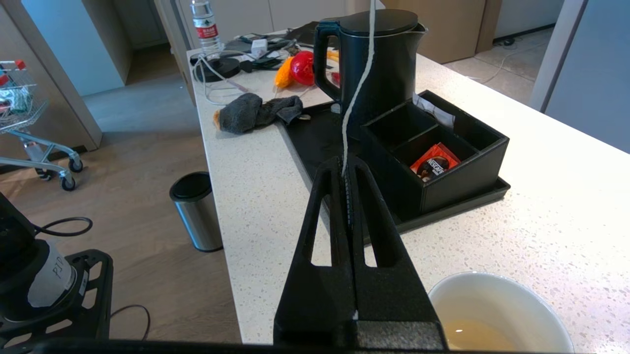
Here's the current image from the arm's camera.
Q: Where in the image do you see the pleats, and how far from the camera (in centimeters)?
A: This photo doesn't show any pleats.
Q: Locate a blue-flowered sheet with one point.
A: The camera can't see the blue-flowered sheet from here.
